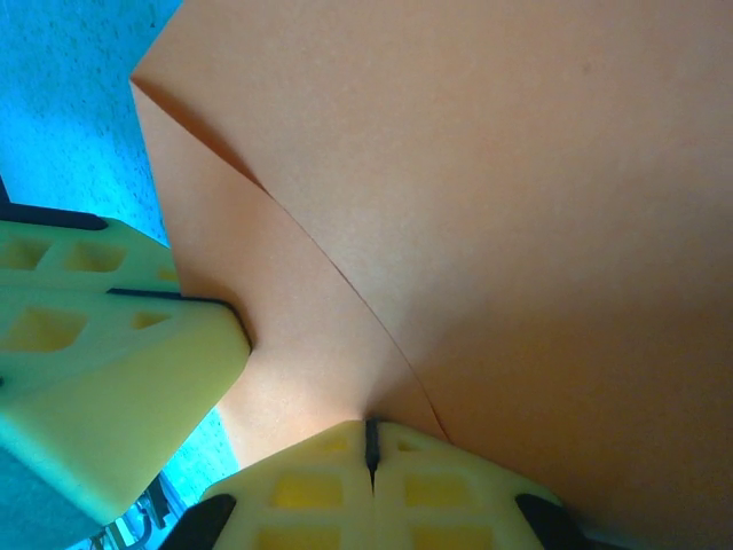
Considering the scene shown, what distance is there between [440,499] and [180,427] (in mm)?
47

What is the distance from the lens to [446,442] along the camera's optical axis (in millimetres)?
78

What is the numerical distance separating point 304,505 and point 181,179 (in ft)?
0.21

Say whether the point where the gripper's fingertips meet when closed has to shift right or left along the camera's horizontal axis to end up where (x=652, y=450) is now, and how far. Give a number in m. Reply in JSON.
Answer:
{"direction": "right", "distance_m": 0.033}

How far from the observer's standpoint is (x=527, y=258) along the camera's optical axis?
0.06 m

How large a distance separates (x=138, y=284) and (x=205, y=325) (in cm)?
1.7

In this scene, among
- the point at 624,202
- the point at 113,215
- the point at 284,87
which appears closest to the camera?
the point at 624,202

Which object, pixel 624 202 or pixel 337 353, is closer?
pixel 624 202

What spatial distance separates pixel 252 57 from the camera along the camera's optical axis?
0.07m

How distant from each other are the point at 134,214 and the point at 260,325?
0.375ft

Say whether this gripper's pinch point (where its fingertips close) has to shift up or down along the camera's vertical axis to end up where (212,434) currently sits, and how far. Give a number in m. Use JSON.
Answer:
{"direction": "down", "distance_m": 0.031}

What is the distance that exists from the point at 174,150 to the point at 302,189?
30 millimetres

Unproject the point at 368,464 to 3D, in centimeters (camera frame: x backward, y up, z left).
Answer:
(-7.1, -2.9, 0.0)

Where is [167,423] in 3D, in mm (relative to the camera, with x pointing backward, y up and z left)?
(-78, -25, 35)

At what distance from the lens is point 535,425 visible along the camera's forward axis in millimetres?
63

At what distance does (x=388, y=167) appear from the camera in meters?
0.07

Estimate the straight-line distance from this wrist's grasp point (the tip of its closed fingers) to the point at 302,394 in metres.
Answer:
0.02

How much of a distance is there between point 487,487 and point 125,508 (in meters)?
0.06

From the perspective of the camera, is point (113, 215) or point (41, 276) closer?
point (41, 276)

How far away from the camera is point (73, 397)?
0.06 m

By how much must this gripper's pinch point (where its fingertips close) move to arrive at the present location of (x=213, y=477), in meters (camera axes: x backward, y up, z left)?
(-0.121, -0.061, 0.076)

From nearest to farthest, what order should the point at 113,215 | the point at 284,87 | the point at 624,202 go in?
the point at 624,202, the point at 284,87, the point at 113,215

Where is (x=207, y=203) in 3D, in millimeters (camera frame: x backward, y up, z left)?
(-85, 14, 30)

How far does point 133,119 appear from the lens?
14.4 centimetres

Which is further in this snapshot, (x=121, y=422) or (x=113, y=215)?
(x=113, y=215)

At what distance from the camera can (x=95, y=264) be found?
3.68 inches

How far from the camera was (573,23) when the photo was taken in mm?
44
